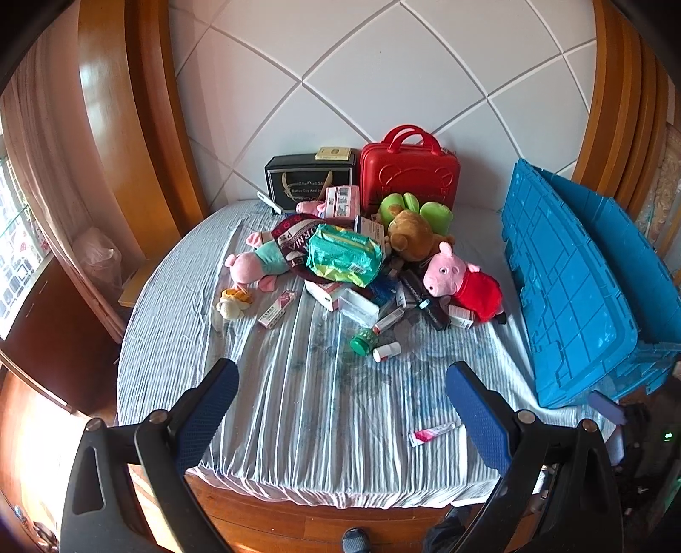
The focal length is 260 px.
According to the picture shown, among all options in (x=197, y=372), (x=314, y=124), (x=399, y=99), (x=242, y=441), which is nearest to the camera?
(x=242, y=441)

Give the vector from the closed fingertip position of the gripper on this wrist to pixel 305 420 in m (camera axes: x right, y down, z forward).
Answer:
(-0.057, 0.190, 0.271)

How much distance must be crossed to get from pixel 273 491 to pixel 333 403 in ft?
0.69

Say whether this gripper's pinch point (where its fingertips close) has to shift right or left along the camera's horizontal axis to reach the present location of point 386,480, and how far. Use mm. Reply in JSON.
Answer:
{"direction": "right", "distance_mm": 74}

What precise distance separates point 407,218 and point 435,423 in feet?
1.35

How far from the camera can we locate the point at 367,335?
472 mm

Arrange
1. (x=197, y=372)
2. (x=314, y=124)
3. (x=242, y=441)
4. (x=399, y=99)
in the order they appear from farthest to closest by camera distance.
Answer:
(x=314, y=124), (x=399, y=99), (x=197, y=372), (x=242, y=441)

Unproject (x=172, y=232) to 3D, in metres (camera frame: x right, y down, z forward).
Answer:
(-0.684, -0.222, 0.899)

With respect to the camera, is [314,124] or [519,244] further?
[314,124]

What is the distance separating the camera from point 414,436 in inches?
14.74

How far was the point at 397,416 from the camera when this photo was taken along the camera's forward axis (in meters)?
0.40

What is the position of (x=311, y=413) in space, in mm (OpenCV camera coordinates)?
(-48, 217, 411)

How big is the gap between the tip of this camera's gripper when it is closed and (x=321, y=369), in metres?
0.36

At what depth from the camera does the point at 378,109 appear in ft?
2.14

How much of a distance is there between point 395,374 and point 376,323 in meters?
0.11

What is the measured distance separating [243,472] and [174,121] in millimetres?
970

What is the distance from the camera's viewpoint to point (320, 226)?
1.657ft

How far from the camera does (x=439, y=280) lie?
495 mm

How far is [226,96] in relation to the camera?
2.056 feet

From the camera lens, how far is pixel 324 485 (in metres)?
0.33

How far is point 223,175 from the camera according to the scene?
2.816 feet

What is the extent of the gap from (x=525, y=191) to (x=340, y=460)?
66.1 cm

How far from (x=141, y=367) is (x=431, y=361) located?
2.097 ft

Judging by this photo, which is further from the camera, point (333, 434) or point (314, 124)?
point (314, 124)

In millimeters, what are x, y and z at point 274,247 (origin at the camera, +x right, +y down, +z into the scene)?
(-147, -90, 580)

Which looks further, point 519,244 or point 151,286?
point 151,286

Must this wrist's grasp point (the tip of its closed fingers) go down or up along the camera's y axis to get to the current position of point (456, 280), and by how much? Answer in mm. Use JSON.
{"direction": "up", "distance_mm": 48}
